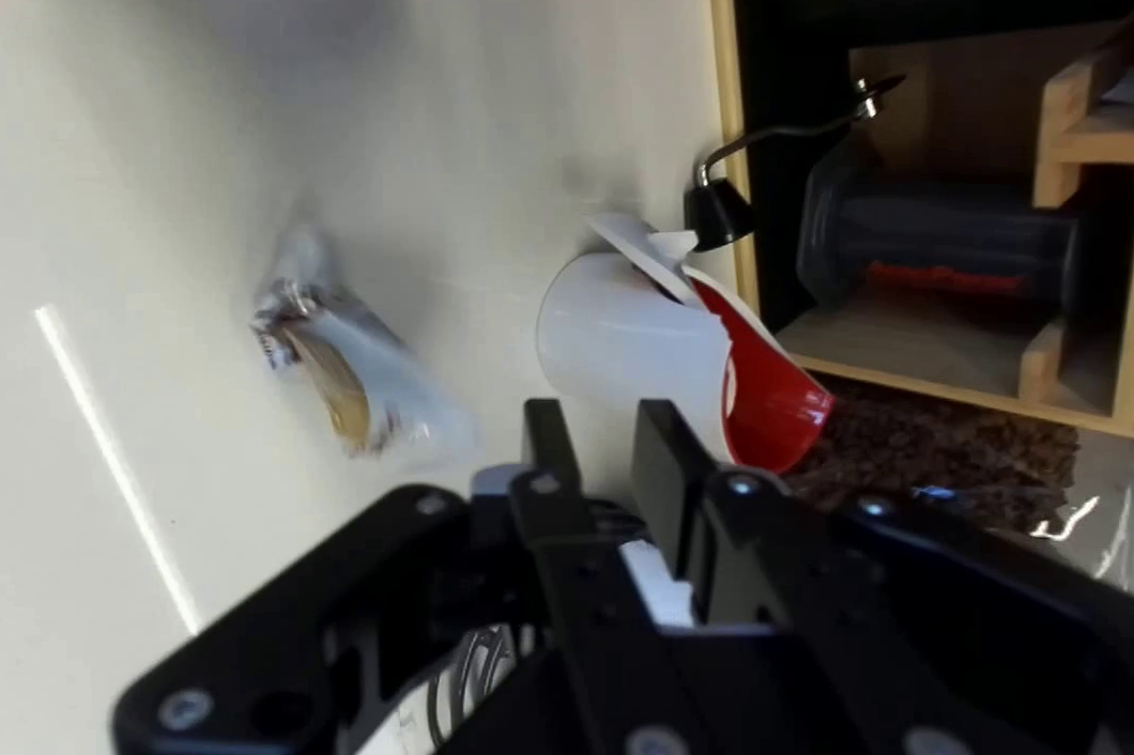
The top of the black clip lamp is 1.8 inches above the tabletop.
